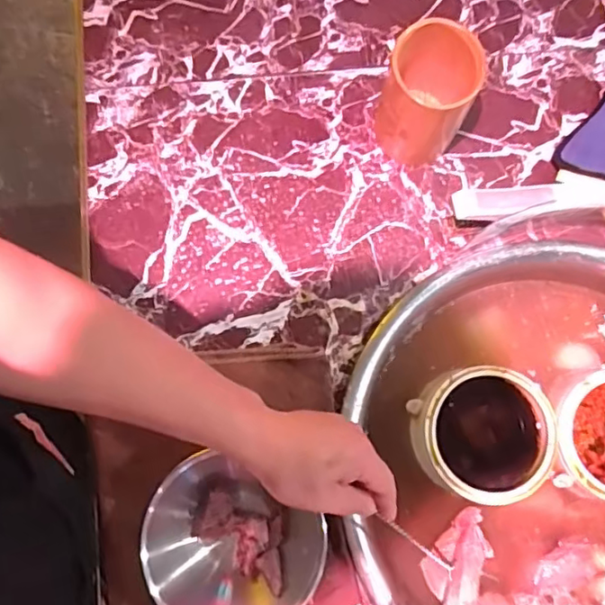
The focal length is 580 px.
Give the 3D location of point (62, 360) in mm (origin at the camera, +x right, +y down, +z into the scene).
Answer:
(-148, 36, 359)

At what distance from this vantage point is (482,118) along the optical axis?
627mm

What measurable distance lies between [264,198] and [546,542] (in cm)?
44.5

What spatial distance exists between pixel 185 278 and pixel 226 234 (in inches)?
2.45

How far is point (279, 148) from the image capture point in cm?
61.9

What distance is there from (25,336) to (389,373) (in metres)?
0.358

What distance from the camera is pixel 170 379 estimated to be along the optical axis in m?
0.393

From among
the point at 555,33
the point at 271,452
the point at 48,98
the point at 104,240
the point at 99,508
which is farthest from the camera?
the point at 48,98

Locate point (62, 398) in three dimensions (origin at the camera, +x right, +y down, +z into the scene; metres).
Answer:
(-0.152, 0.061, 0.368)

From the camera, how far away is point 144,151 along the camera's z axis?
0.615 metres

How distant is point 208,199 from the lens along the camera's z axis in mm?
604

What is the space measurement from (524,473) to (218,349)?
1.033 ft

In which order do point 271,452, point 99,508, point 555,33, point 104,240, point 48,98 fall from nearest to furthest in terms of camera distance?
point 271,452 < point 99,508 < point 104,240 < point 555,33 < point 48,98

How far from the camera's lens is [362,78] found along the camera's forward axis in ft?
2.099

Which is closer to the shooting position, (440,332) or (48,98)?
(440,332)

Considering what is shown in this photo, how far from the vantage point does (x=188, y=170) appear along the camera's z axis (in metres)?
0.611

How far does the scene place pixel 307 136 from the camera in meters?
0.623

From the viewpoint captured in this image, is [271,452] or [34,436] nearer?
[271,452]

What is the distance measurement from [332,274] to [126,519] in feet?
0.992

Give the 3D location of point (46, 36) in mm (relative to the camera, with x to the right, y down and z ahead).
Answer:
(-672, -698, 1514)

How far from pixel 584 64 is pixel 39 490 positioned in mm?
685

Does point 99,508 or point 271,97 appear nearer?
point 99,508

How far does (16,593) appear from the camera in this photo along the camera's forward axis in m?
0.338
